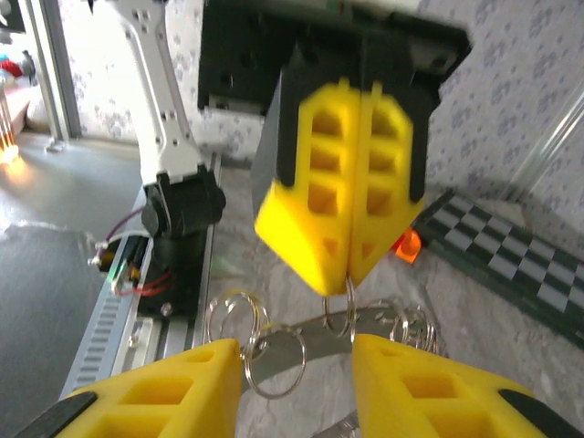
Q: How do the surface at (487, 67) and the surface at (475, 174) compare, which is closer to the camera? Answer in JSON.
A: {"answer": "surface at (487, 67)"}
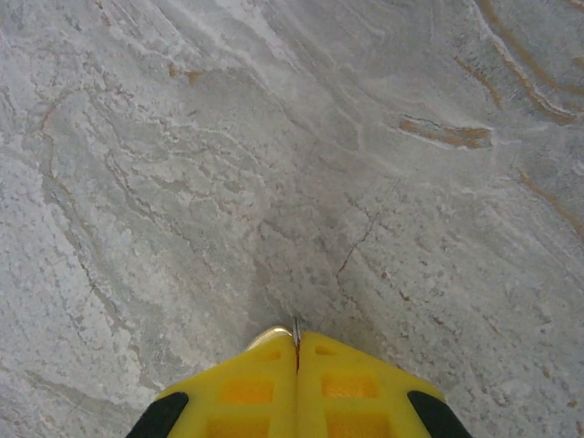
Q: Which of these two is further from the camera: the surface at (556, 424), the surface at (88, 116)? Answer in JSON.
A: {"answer": "surface at (88, 116)"}
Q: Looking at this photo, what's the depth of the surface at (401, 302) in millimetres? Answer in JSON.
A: {"answer_mm": 98}
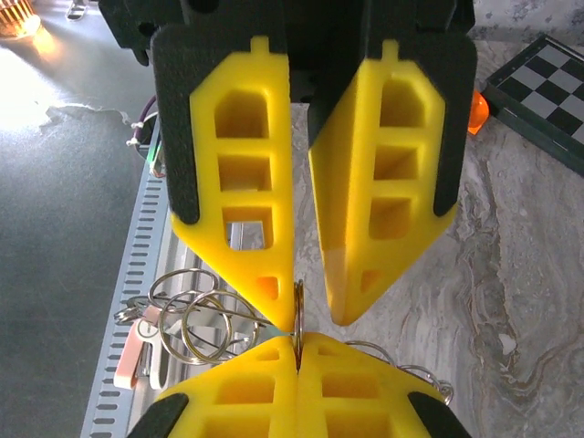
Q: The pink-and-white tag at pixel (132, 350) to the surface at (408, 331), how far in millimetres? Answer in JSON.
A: {"answer_mm": 276}
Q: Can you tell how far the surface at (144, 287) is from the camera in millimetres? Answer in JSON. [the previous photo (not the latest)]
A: {"answer_mm": 114}
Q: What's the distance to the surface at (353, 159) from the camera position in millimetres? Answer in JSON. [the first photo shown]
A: {"answer_mm": 111}
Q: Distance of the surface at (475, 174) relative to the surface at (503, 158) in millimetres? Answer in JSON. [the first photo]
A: {"answer_mm": 69}
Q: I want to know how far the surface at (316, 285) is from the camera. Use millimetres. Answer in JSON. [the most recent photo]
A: {"answer_mm": 395}
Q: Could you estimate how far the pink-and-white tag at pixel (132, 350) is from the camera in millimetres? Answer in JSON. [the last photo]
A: {"answer_mm": 326}
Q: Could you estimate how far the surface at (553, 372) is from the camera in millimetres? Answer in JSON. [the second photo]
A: {"answer_mm": 90}
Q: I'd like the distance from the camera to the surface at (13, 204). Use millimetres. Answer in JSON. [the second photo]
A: {"answer_mm": 125}
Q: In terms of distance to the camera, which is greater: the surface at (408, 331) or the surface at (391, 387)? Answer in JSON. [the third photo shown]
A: {"answer": "surface at (408, 331)"}
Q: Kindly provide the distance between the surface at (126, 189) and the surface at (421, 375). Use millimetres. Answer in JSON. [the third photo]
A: {"answer_mm": 395}
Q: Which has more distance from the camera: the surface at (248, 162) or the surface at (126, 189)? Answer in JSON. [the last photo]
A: {"answer": "surface at (126, 189)"}
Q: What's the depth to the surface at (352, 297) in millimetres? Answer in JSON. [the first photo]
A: {"answer_mm": 112}
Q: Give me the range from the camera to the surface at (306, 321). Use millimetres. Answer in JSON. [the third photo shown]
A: {"answer_mm": 375}
